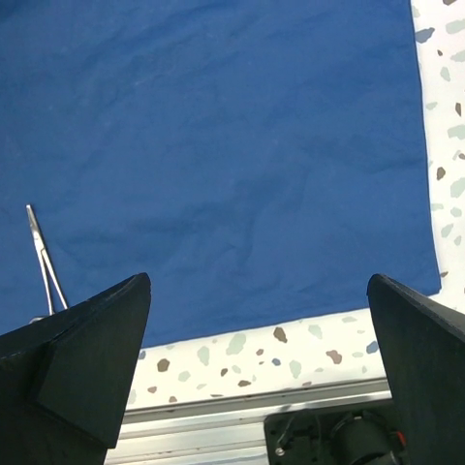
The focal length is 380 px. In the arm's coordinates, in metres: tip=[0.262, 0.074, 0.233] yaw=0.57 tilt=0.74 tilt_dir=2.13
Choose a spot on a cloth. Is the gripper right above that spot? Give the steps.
Cloth: pixel (226, 149)
Spot straight below the gripper: (260, 225)
Gap right in the image ≈ -0.031 m
Gap up in the image ≈ 0.071 m
Image right, in the arm's axes = (cos(yaw), sin(yaw)) = (cos(0.57), sin(0.57)) = (0.842, 0.540)
Image up, in the arm's axes = (-sin(yaw), cos(yaw)) = (-0.540, 0.842)
Move = gap right × image right + gap up × image up = -0.031 × (0.842, 0.540) + 0.071 × (-0.540, 0.842) = (-0.064, 0.043) m
New position = tip + move = (0.262, 0.074) + (-0.064, 0.043) = (0.198, 0.117) m
Distance to move = √((-0.064)² + 0.043²) = 0.077 m
Lined up (within 0.02 m)? 0.077 ≥ 0.02, so no
